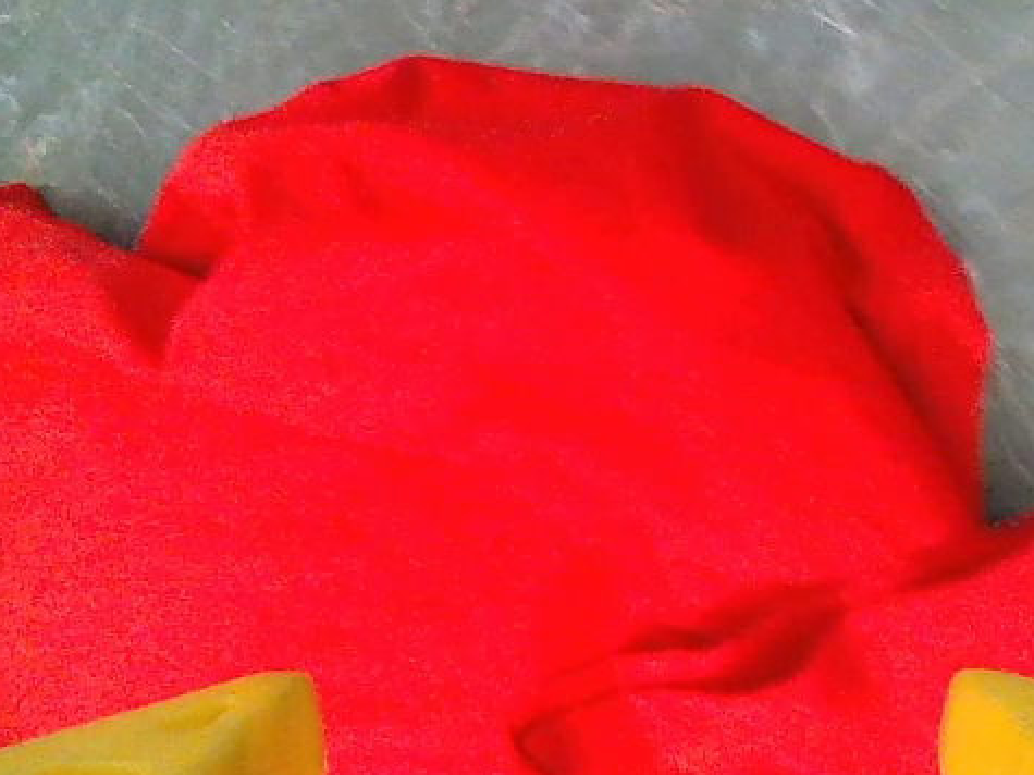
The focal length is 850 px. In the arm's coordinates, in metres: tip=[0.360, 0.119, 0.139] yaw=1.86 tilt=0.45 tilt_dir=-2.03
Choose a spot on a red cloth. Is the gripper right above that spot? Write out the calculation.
Red cloth: pixel (523, 408)
Where the gripper would land: (774, 496)
Error right in the picture ≈ -0.058 m
Error up in the picture ≈ 0.015 m
Picture right, in the arm's axes = (cos(yaw), sin(yaw)) = (cos(1.86), sin(1.86)) = (-0.285, 0.958)
Picture up, in the arm's axes = (-sin(yaw), cos(yaw)) = (-0.958, -0.285)
Move = error right * picture right + error up * picture up = -0.058 * (-0.285, 0.958) + 0.015 * (-0.958, -0.285) = (0.002, -0.060) m
Target = tip + move = (0.360, 0.119) + (0.002, -0.060) = (0.362, 0.059) m
Length of the move = sqrt(0.002^2 + (-0.060)^2) = 0.060 m
Lined up (within 0.02 m)? 0.060 >= 0.02, so no
